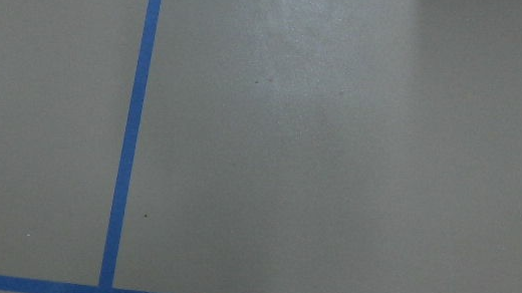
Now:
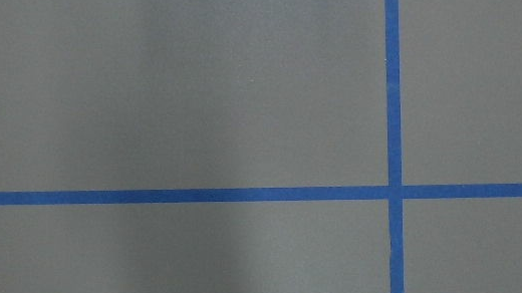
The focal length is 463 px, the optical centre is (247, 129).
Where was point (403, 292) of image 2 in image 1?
out of view
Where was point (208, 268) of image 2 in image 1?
out of view
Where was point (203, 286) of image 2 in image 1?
out of view
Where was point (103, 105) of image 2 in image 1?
[368, 222]
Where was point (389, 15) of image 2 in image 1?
out of view
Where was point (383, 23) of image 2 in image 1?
out of view
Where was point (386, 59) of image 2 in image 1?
out of view
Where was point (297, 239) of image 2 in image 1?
out of view
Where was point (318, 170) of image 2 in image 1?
out of view
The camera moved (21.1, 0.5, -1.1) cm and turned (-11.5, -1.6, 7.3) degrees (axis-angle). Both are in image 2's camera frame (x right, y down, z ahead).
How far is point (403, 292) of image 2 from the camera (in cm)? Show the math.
Match in image 1: out of view, so can't triangulate
Estimated depth ≈ 34.5 cm
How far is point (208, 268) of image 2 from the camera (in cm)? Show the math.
Match in image 1: out of view, so can't triangulate
Estimated depth ≈ 35.0 cm
